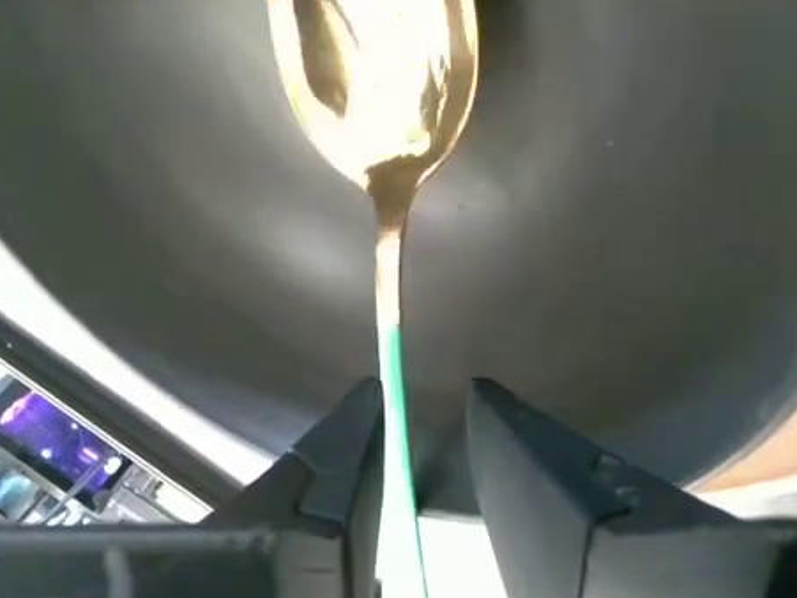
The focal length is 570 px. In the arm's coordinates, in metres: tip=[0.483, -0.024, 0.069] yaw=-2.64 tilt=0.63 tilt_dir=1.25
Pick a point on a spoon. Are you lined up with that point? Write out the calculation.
Spoon: at (375, 39)
Where the gripper would land if lowered straight down: (471, 336)
Offset right in the picture: about -0.027 m
Offset up in the picture: about 0.055 m
Picture right, in the arm's axes = (cos(yaw), sin(yaw)) = (cos(-2.64), sin(-2.64)) = (-0.877, -0.481)
Picture up, in the arm's axes = (-sin(yaw), cos(yaw)) = (0.481, -0.877)
Move = offset right * picture right + offset up * picture up = -0.027 * (-0.877, -0.481) + 0.055 * (0.481, -0.877) = (0.050, -0.035) m
Target = tip + move = (0.483, -0.024) + (0.050, -0.035) = (0.533, -0.059) m
Distance to move = sqrt(0.050^2 + (-0.035)^2) = 0.061 m
Lined up (within 0.02 m)? 0.061 >= 0.02, so no
